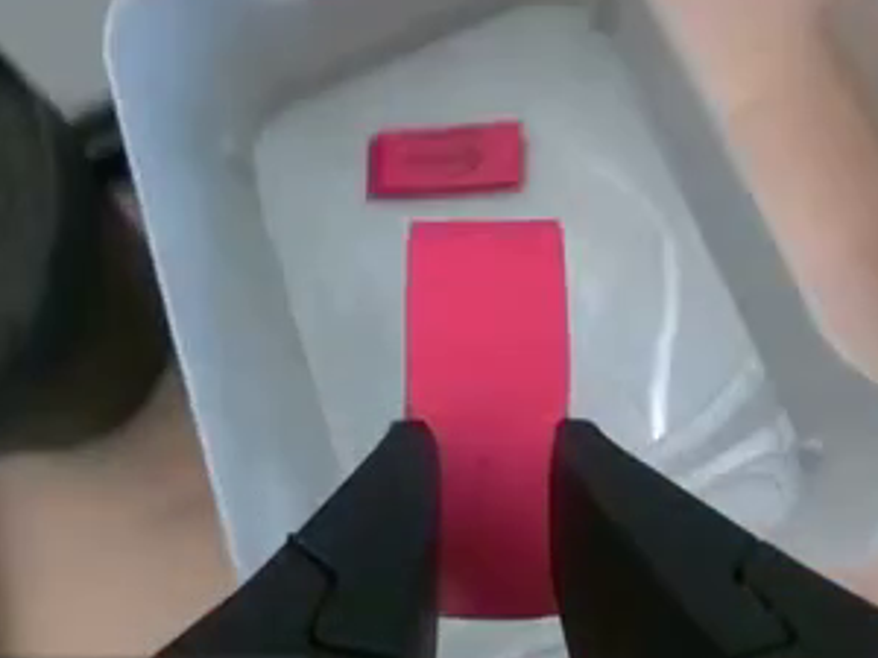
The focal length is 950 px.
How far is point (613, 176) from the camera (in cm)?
28.3
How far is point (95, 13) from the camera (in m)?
1.394
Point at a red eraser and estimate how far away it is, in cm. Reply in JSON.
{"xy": [487, 361], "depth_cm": 10.9}
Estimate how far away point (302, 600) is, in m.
0.065
